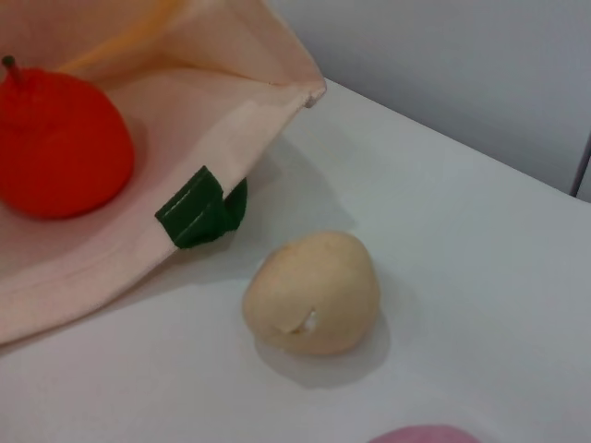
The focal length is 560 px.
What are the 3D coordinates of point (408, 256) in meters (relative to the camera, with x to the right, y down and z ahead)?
(0.054, 0.017, 0.282)

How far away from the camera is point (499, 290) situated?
0.265 metres

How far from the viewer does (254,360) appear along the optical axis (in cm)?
24.4

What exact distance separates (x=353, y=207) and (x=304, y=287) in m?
0.102

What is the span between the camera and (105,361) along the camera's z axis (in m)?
0.247

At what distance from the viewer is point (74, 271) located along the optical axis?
0.276 meters

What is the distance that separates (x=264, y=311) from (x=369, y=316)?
0.044 m

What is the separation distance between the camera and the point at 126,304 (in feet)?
0.880

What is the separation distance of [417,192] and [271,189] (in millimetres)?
83

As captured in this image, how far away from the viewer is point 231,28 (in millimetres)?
271

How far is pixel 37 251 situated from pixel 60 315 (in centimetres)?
4.5

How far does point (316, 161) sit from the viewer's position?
1.115 feet

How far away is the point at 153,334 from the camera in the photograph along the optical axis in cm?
25.6

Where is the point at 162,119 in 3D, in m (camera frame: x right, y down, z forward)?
(-0.078, -0.058, 0.313)

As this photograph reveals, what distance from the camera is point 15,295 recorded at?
269 mm

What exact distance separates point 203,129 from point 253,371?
0.125 m

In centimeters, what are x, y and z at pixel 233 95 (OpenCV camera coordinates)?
(-3.5, -6.6, 28.9)

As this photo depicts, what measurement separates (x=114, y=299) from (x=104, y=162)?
70mm
